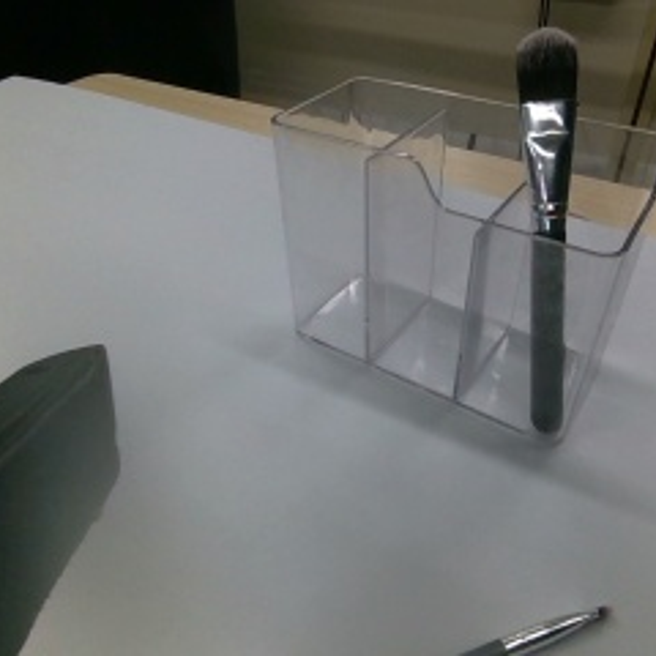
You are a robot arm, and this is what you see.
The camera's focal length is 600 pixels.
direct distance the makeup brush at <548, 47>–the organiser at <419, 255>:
3.3 in.
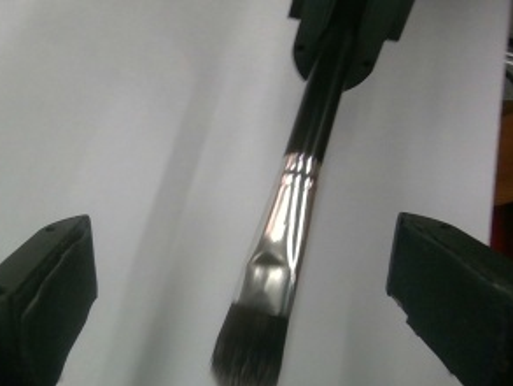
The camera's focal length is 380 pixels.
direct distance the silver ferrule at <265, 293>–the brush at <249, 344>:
0.5 in.
